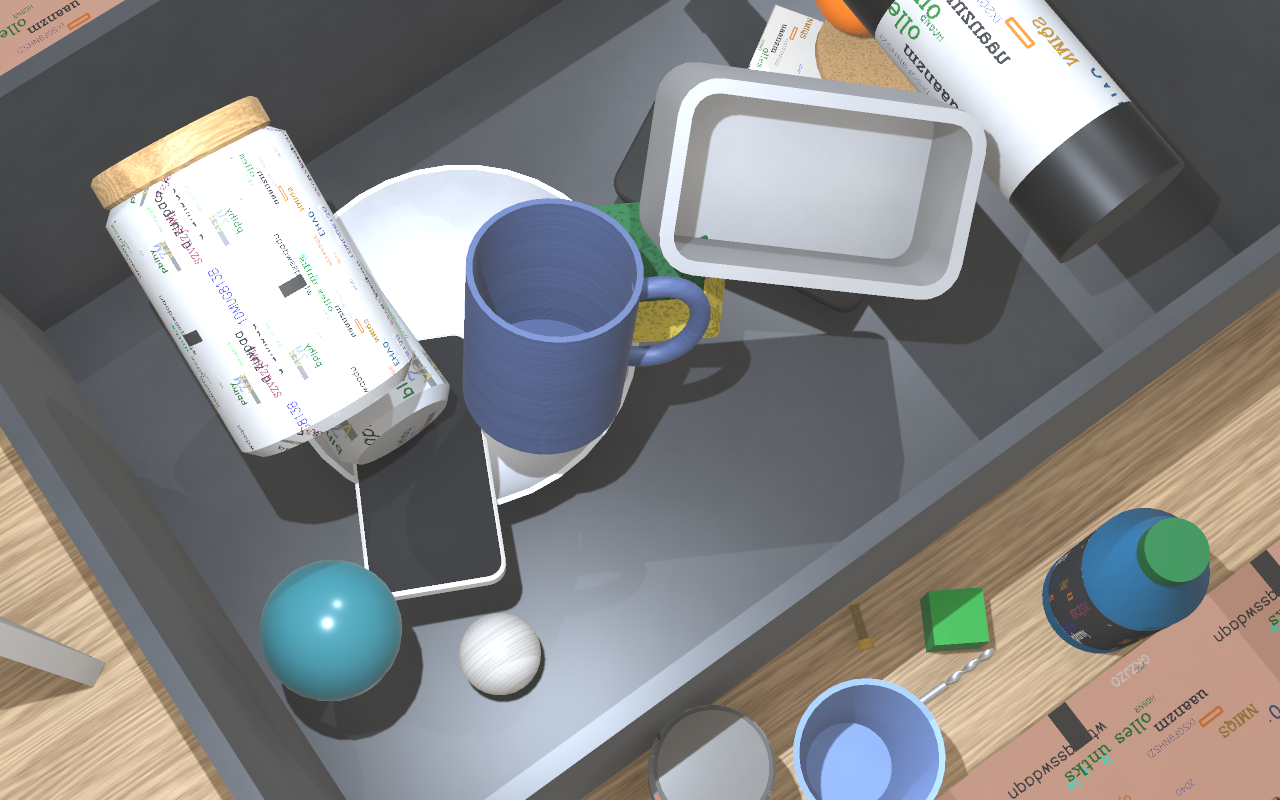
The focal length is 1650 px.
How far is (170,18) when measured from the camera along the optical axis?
0.77 metres

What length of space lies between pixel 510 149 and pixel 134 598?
0.39 meters

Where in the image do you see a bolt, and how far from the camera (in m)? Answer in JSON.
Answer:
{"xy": [860, 629], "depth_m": 0.885}

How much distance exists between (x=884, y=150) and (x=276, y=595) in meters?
0.37

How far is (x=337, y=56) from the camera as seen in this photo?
0.89 metres

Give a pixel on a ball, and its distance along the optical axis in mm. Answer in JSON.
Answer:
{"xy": [500, 653], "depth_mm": 843}

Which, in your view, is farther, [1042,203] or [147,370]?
[147,370]

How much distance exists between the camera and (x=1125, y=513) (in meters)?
0.80

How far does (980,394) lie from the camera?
0.92 metres

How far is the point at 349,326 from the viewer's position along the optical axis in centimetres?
70.8

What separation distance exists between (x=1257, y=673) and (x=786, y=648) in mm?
1108

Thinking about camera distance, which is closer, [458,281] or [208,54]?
[208,54]

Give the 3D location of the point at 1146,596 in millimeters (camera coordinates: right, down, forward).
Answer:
(239, 93, 777)

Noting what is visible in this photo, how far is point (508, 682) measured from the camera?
2.782 ft

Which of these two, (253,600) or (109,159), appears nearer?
(109,159)

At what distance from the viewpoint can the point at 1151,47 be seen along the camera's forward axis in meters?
0.89

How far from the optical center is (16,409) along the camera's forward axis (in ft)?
2.29

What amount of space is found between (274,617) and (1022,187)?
1.358 ft

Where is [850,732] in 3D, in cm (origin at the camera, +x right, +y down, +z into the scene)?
(11.2, 17.6, 87.2)
